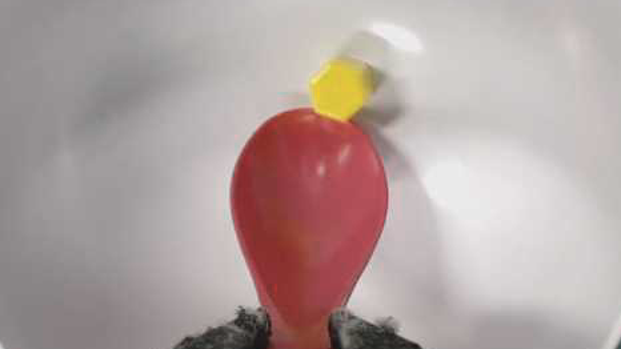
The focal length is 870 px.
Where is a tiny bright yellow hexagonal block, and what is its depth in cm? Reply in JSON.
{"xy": [341, 87], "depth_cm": 21.7}
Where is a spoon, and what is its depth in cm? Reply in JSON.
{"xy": [291, 243], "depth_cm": 17.5}
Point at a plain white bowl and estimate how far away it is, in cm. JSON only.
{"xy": [108, 89], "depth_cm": 21.8}
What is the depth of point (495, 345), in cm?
20.4
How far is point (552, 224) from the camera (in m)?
0.199
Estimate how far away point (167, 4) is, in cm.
21.5
